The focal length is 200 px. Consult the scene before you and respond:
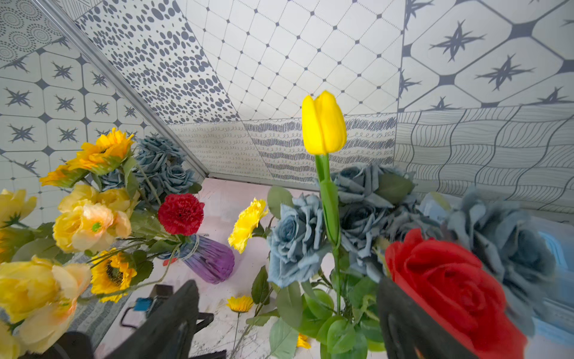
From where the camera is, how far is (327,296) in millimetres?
301

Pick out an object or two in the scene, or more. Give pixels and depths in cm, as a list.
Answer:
- yellow carnation [246, 224]: 26.4 cm
- red rose [444, 289]: 11.4 cm
- yellow tulip [323, 124]: 14.7 cm

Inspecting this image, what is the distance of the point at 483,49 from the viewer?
11.57 inches

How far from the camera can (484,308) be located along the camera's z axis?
11.3 cm

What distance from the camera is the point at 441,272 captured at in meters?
0.117

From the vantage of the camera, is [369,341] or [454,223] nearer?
[454,223]

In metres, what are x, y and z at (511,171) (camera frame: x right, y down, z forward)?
(0.474, -0.007, 0.418)

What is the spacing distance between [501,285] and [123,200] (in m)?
0.433

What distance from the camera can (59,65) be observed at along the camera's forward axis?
1.786 ft

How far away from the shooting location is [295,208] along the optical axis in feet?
0.783

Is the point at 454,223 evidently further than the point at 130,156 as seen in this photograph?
No

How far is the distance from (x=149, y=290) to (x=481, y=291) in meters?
0.848

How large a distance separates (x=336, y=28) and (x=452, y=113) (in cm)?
26.0

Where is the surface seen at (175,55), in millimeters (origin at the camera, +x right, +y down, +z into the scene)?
(-276, -284, 508)

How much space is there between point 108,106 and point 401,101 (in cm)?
83.8

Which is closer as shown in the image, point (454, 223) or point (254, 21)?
point (454, 223)

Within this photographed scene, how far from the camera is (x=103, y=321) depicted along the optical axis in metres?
0.677

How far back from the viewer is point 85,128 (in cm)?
59.9
